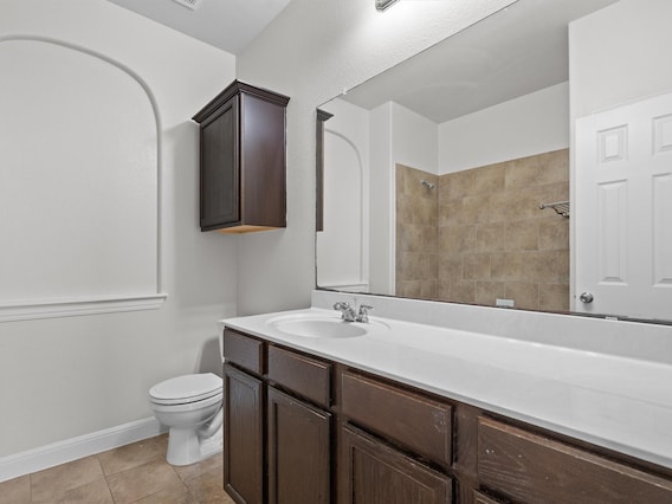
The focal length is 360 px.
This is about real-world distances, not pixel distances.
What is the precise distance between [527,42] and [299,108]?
126 cm

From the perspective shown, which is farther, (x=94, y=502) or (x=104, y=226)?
(x=104, y=226)

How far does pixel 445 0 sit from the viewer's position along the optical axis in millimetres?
1424

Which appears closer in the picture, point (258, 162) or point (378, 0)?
point (378, 0)

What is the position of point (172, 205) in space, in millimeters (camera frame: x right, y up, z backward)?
(-1120, 320, -2443)

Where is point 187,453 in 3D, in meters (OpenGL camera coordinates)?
(-0.83, -1.13, -2.01)

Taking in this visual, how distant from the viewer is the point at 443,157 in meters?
1.48

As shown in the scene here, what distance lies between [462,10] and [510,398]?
1.37m

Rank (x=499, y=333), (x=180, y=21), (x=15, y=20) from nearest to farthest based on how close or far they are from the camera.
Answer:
1. (x=499, y=333)
2. (x=15, y=20)
3. (x=180, y=21)

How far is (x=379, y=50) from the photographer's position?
66.0 inches

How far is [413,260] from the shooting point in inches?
61.2

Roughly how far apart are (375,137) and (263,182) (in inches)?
29.5

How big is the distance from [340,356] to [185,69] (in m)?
2.38

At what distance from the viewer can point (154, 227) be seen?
93.9 inches

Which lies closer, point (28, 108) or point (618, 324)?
point (618, 324)

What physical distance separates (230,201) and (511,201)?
5.00ft

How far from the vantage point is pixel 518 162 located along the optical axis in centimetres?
126

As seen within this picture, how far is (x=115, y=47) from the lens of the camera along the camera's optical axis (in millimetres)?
2200

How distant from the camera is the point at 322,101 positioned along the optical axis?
1.99 metres

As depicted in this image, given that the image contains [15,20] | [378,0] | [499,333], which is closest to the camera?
[499,333]

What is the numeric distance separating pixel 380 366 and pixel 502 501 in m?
0.37

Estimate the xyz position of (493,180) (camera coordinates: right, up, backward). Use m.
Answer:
(0.57, 0.26, -1.32)

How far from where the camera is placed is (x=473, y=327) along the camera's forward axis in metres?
1.32
